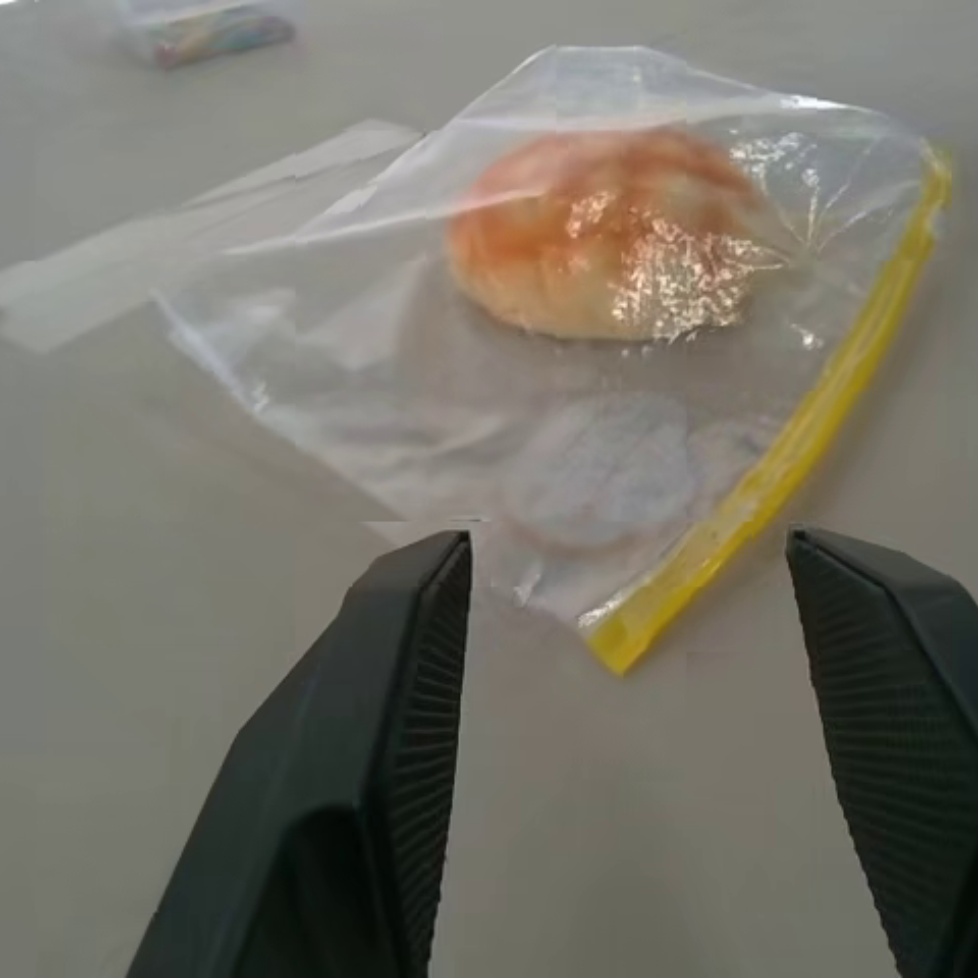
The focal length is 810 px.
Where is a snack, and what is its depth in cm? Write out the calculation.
Location: (589, 235)
Endpoints: (449, 234), (761, 234)
Apparent size = 761 - 449 = 312 px
True size: about 9.5 cm
Distance from the camera = focal length * true size / apparent size = 810 * 9.5 / 312 = 24.7 cm
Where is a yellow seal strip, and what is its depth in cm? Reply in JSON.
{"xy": [626, 632], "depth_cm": 16.0}
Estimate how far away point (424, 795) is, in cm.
6.8
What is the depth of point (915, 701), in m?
0.069
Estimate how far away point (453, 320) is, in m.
0.233
